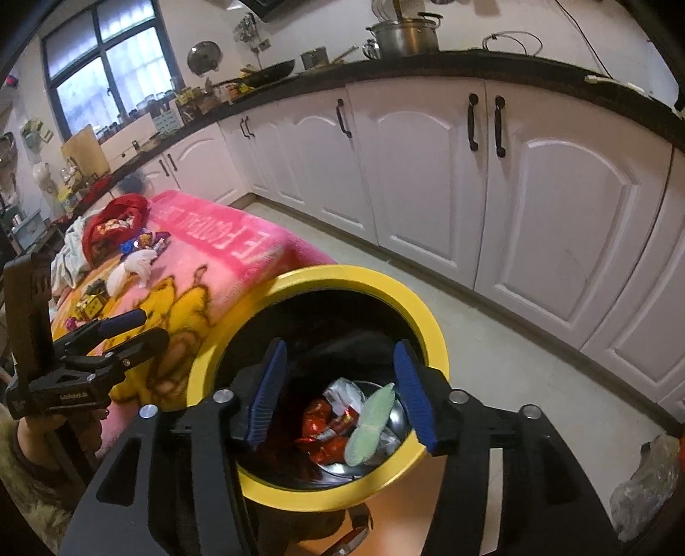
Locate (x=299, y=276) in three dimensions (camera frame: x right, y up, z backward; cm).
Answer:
(-5.2, 0.6, -32.8)

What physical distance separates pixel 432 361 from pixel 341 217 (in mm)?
922

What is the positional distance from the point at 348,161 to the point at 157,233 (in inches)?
24.17

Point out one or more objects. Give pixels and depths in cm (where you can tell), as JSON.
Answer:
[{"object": "pale green wrapper", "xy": [370, 421], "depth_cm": 31.3}, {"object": "red bag", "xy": [114, 223]}, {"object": "yellow-rimmed black bin", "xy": [433, 325], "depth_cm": 23.0}, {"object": "crumpled bag", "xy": [647, 488]}]

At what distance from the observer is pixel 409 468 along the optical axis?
150 mm

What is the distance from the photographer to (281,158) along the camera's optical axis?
1.097m

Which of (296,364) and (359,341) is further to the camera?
(296,364)

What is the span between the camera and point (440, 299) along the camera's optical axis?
2.743ft

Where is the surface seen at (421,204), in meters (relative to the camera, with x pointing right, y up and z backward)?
(0.224, 0.213, -0.685)

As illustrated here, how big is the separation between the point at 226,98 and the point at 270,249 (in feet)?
6.887

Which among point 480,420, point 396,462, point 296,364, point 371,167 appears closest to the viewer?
point 480,420

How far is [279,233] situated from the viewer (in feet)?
1.090

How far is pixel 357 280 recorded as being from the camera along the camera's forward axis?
301mm

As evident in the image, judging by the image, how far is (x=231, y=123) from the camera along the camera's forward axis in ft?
4.031

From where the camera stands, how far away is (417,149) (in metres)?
0.566

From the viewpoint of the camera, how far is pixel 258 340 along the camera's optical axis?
1.095 ft

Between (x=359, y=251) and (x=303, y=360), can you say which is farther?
(x=359, y=251)

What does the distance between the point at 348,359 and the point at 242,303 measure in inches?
7.42
